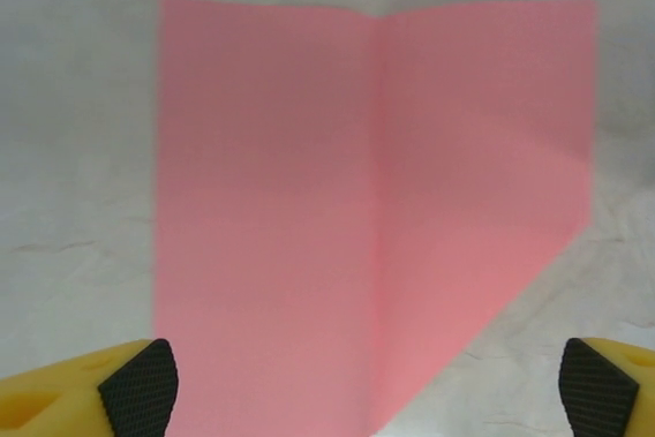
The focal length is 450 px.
Q: How far to the left or right of where the gripper is pointing is the pink paper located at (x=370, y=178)?
A: 0.3 centimeters to the right
Q: Advance the TCP 9 centimeters along its approach direction: would it remain short of the pink paper?
Options: Yes | No
A: Yes
